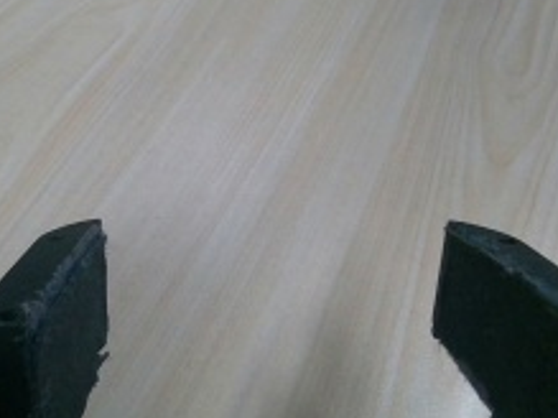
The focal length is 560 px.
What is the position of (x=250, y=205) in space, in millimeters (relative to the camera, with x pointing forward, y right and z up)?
(186, -10, 1)

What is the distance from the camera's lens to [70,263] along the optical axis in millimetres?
83

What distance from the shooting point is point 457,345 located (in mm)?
103

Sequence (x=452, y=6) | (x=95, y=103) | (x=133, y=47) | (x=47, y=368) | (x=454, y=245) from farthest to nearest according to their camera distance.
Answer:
(x=452, y=6), (x=133, y=47), (x=95, y=103), (x=454, y=245), (x=47, y=368)

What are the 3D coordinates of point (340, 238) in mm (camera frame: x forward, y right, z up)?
(180, 19, -9)

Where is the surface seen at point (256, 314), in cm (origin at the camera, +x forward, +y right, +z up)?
(16.2, -0.7, -3.1)

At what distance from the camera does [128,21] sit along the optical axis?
0.244 meters

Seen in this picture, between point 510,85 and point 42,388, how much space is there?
21.2 cm

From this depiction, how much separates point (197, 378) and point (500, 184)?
0.121m

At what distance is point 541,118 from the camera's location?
217 mm

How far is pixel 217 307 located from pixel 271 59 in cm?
11.5

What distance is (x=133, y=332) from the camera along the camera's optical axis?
15.6 centimetres

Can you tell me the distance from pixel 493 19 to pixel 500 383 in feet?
0.678

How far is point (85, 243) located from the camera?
3.58 inches

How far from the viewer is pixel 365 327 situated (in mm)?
162

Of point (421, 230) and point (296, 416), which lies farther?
point (421, 230)

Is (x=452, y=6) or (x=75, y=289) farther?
(x=452, y=6)

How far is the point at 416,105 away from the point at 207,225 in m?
0.096

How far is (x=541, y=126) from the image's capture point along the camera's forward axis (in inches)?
8.46

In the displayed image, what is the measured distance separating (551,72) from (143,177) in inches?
6.59

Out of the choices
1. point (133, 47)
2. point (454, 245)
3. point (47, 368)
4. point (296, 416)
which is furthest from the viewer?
point (133, 47)

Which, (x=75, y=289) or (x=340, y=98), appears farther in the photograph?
(x=340, y=98)

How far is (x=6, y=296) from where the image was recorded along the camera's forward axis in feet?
0.233
